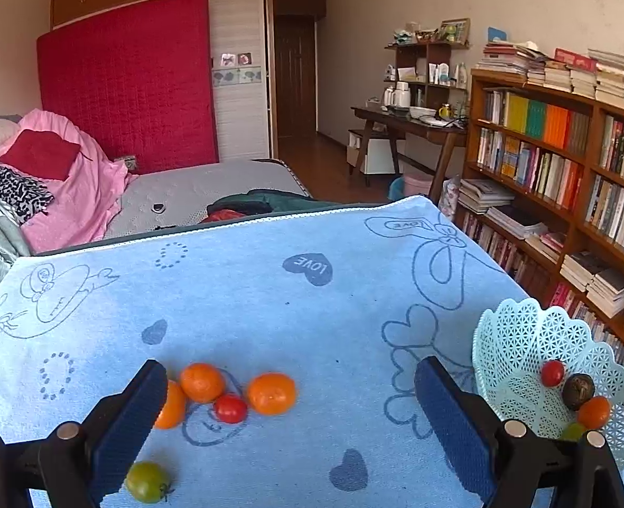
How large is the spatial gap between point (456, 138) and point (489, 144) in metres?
0.200

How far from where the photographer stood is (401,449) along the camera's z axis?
22.6 cm

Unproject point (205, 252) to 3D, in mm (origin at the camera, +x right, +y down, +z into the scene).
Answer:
(-159, -3, 470)

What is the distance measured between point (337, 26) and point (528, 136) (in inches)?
144.16

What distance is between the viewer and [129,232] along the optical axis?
127.4cm

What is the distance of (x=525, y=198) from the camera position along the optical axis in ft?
5.003

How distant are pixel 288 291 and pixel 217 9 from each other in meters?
3.334

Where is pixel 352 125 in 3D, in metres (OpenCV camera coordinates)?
(0.527, -1.645, 3.921)

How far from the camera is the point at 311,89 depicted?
5.111 meters

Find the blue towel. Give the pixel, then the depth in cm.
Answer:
[242,302], 37.4 cm

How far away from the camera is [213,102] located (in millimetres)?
2723

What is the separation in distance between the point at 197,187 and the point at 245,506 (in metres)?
1.789

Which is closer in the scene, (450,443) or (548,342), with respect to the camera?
(450,443)

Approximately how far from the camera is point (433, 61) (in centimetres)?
188.4

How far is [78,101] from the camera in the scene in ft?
7.334

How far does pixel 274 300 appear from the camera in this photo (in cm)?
37.9

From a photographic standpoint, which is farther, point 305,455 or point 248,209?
point 248,209

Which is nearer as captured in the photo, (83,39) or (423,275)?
(423,275)
